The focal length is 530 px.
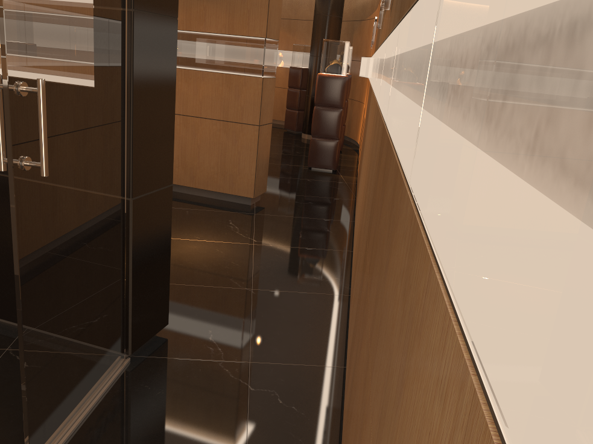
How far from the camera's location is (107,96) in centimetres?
230

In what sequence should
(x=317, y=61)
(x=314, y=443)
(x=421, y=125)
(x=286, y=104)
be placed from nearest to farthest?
(x=421, y=125) < (x=314, y=443) < (x=317, y=61) < (x=286, y=104)

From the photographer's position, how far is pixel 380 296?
4.38ft

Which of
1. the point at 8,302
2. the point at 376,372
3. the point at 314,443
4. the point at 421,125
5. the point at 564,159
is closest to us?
the point at 564,159

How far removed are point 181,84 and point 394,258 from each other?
5398mm

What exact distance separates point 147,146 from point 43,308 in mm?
998

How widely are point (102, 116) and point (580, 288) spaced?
7.52ft

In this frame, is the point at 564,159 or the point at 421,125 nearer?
the point at 564,159

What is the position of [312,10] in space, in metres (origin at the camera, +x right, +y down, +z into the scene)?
(0.38, -5.09, 12.88)

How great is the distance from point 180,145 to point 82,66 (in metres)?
4.22

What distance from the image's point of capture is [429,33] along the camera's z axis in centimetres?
107

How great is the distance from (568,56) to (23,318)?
6.50 feet

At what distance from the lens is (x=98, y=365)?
8.43 ft

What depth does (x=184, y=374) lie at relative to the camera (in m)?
2.87

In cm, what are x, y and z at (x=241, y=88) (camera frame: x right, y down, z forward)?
(-61, -146, 585)

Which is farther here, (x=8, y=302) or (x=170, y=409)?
(x=8, y=302)

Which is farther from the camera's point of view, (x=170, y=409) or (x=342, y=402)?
(x=342, y=402)

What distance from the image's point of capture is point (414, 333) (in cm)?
73

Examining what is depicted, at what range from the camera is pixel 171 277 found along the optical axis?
406cm

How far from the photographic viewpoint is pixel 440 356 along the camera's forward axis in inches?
21.6

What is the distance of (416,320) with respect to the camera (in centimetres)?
73

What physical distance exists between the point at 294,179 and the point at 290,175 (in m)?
0.28

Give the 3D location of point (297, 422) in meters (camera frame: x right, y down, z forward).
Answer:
(0.00, 0.97, 2.58)
